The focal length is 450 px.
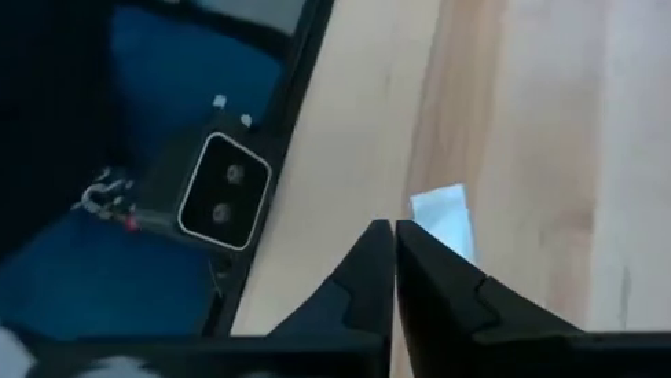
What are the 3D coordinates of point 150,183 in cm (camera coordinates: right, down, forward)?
(-7.2, -0.2, 18.1)

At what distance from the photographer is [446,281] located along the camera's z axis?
75 millimetres

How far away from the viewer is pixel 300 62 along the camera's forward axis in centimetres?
24.7

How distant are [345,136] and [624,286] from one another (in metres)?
0.130

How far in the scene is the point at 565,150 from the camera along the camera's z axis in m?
0.173

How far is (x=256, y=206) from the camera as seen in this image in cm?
20.5

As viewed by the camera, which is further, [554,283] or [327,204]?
[327,204]

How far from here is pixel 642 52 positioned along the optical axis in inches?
6.82

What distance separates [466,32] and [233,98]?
134 mm

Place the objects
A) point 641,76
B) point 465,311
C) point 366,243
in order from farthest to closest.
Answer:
point 641,76 > point 366,243 > point 465,311

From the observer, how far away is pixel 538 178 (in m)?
0.174

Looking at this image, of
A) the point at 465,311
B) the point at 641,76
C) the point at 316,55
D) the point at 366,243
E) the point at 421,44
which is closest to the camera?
the point at 465,311

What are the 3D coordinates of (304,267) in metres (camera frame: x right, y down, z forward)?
(-0.013, 0.034, 0.202)

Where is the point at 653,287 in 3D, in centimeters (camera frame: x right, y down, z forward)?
(10.7, 3.3, 14.6)

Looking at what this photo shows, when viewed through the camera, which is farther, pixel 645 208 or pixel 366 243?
pixel 645 208

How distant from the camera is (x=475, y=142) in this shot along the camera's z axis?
190 mm

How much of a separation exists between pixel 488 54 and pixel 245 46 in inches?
5.78

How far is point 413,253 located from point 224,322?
5.72 inches

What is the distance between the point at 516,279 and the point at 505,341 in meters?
0.120

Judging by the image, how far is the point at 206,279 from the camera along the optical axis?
0.734 ft

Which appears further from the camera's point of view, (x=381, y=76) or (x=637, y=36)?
(x=381, y=76)

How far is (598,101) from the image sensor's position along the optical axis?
0.174m

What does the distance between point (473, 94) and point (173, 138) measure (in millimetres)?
130
